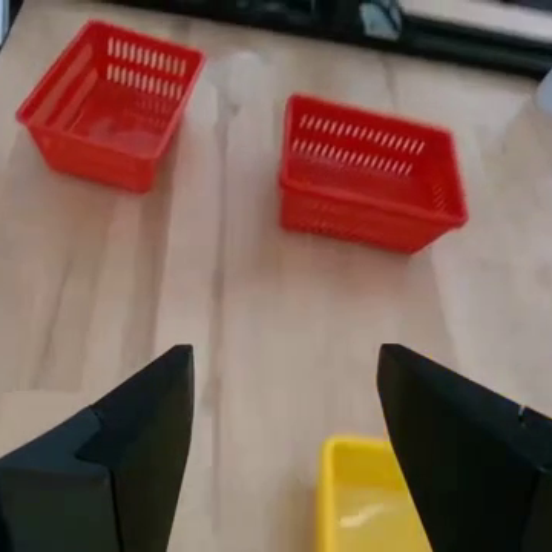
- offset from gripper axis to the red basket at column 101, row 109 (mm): 138 to the left, 42 up
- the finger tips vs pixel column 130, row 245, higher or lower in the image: lower
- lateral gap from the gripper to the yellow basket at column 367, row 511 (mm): 69 to the right
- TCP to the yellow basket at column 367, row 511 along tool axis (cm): 14.0
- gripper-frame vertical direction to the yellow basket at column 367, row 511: down
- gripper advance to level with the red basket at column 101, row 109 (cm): 39.7
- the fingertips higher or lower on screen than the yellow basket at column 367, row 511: higher
